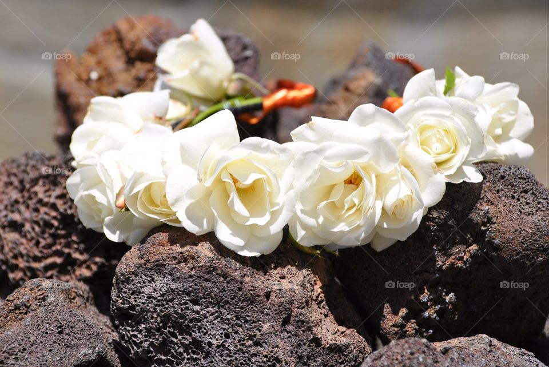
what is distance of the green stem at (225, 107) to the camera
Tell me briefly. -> 46.3 cm or so.
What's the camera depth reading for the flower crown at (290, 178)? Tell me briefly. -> 34.6 cm.
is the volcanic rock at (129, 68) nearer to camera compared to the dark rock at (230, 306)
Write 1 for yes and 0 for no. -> 0
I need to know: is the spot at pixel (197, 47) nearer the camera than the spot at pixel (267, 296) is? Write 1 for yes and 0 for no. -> 0
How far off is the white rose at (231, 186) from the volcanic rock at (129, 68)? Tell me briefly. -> About 21.0 cm apart.
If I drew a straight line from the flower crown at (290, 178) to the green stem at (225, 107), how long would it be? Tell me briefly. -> ~12.8 cm
